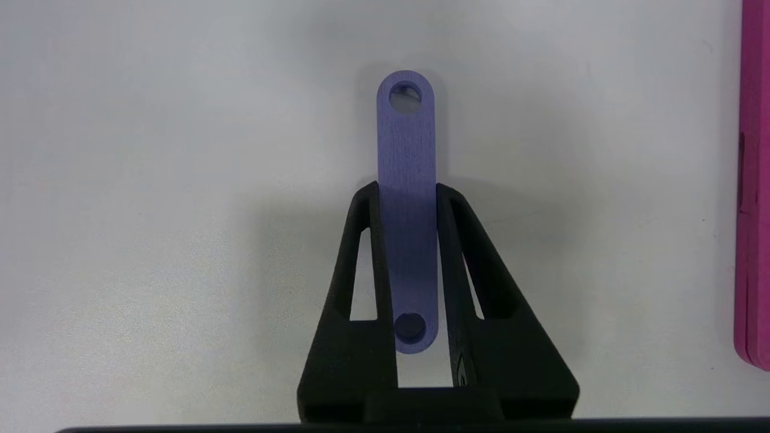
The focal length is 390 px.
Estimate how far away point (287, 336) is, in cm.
12.8
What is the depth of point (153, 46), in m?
0.13
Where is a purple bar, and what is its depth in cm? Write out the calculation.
Pixel: (407, 121)
Edges: (405, 70), (409, 353)
Span in pixels = √((409 - 405)² + (353 - 70)²) = 283 px
Actual span ≈ 8.4 cm
Distance from the camera = focal length × actual span / span in pixels = 390 × 8.4 / 283 = 11.6 cm
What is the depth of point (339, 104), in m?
0.13
